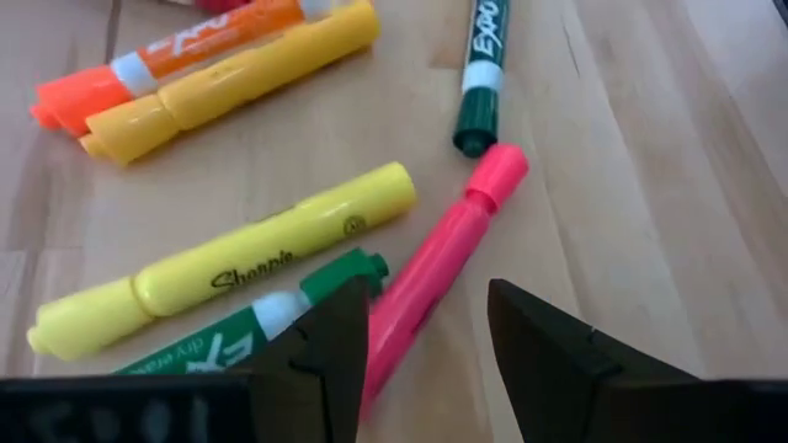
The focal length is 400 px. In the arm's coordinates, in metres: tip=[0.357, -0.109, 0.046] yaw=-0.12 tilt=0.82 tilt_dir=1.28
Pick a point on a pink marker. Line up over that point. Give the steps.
Pink marker: at (445, 266)
Where the gripper would land: (415, 315)
Error right in the picture ≈ 0.010 m
Error up in the picture ≈ 0.016 m
Picture right, in the arm's axes = (cos(yaw), sin(yaw)) = (cos(-0.12), sin(-0.12)) = (0.993, -0.120)
Picture up, in the arm's axes = (-sin(yaw), cos(yaw)) = (0.120, 0.993)
Move = error right * picture right + error up * picture up = 0.010 * (0.993, -0.120) + 0.016 * (0.120, 0.993) = (0.012, 0.015) m
Target = tip + move = (0.357, -0.109) + (0.012, 0.015) = (0.369, -0.094) m
Length of the move = sqrt(0.012^2 + 0.015^2) = 0.019 m
Already lined up (within 0.02 m)? 0.019 < 0.02, so yes
